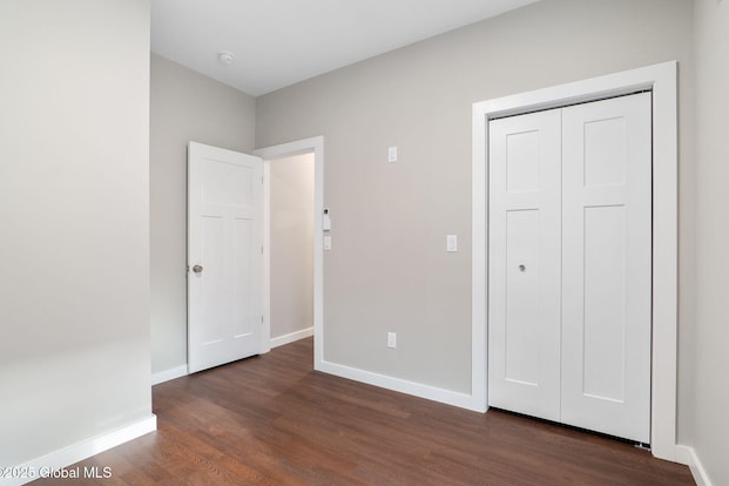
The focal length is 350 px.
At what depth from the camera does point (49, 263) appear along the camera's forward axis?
5.98 feet

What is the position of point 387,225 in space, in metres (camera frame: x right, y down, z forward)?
(0.19, -0.14, 2.86)

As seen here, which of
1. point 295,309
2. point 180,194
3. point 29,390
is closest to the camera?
point 29,390

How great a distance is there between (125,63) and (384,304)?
2354 millimetres

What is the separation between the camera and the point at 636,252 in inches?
78.1

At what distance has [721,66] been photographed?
146 cm

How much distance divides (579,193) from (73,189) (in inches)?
113

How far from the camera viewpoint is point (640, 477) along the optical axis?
1727 mm

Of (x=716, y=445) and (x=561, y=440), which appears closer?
(x=716, y=445)

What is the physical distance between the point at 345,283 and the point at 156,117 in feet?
6.91

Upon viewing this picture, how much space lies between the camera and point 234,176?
3448 mm

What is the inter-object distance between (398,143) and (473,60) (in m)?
0.77

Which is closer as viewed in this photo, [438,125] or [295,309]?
[438,125]

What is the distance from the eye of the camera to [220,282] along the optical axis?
11.0 feet

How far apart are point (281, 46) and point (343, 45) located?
0.50 metres

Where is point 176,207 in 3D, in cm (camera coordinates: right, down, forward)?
(-164, -31, 310)

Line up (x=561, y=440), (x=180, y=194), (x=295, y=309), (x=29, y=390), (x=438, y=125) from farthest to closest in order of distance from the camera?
1. (x=295, y=309)
2. (x=180, y=194)
3. (x=438, y=125)
4. (x=561, y=440)
5. (x=29, y=390)

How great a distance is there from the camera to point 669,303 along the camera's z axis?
1.86m

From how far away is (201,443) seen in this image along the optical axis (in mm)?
2044

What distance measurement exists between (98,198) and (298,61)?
193 centimetres

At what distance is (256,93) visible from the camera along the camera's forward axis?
12.2 feet

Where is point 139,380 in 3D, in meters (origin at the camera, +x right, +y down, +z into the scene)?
(-1.37, 0.84, 2.16)

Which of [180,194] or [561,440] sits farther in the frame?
[180,194]
